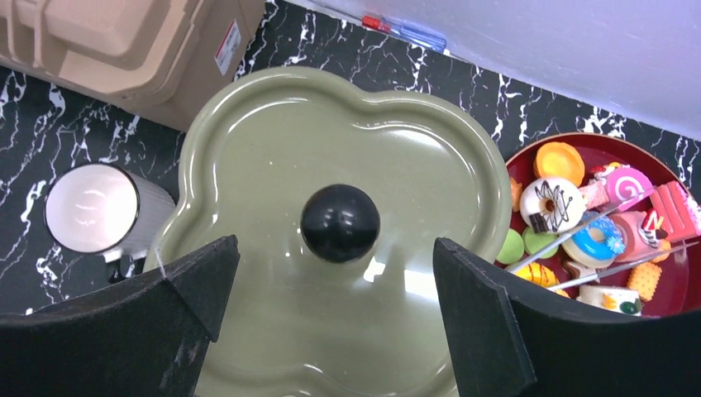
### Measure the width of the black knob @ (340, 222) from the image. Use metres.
0.029

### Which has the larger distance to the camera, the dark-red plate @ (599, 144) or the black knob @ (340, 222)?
dark-red plate

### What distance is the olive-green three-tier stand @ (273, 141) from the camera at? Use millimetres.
198

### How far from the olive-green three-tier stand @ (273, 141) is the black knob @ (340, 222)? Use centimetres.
9.2

